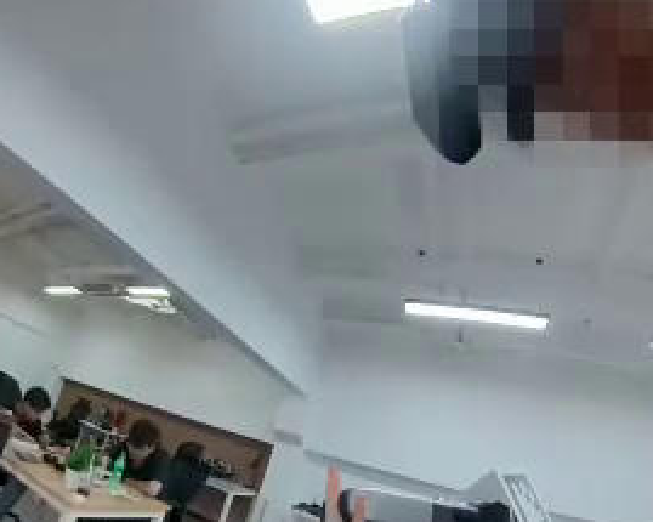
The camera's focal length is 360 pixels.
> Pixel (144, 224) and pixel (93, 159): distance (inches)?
My estimate is 18.3 inches.
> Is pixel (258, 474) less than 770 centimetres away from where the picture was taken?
Yes.
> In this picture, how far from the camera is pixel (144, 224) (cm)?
Somewhere near 195.8 centimetres.
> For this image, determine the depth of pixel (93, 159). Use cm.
It's 166.0 centimetres away.
